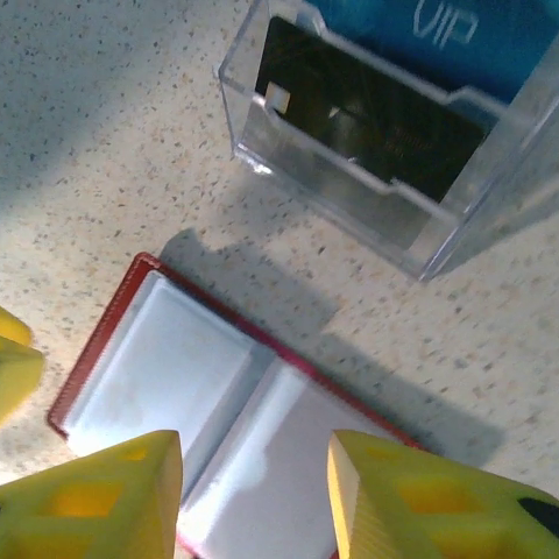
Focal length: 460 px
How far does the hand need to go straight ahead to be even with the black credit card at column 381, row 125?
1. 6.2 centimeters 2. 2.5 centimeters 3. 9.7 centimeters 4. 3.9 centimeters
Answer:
3
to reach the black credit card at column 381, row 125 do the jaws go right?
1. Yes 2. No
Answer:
1
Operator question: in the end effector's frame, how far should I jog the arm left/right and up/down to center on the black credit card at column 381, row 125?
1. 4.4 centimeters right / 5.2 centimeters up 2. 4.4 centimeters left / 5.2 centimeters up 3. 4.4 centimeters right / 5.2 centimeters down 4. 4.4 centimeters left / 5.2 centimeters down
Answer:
1
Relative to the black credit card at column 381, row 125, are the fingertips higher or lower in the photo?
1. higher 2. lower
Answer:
2
